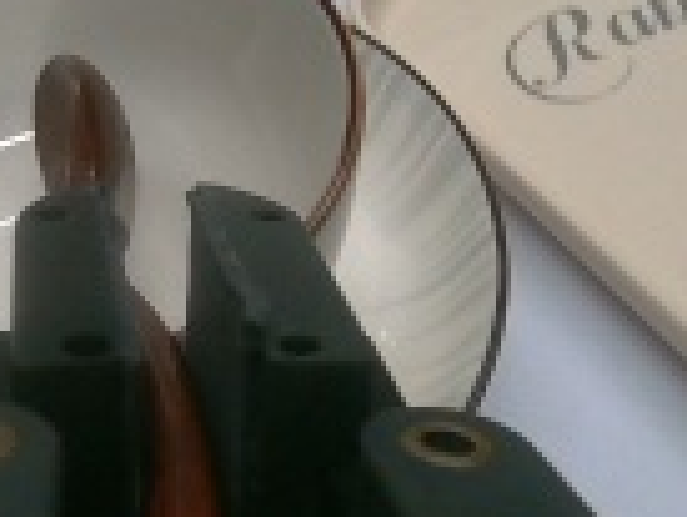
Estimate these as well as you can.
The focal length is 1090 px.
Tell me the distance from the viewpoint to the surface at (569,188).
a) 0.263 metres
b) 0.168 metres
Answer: a) 0.263 metres
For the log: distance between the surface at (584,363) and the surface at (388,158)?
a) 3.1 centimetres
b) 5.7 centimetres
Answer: b) 5.7 centimetres
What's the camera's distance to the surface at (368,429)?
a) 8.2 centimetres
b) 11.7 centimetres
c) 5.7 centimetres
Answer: a) 8.2 centimetres
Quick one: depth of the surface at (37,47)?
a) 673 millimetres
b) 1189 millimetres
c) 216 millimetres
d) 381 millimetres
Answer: c) 216 millimetres
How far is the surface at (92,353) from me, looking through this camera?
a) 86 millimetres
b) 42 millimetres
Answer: a) 86 millimetres
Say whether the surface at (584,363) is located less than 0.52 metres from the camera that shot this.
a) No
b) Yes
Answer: b) Yes
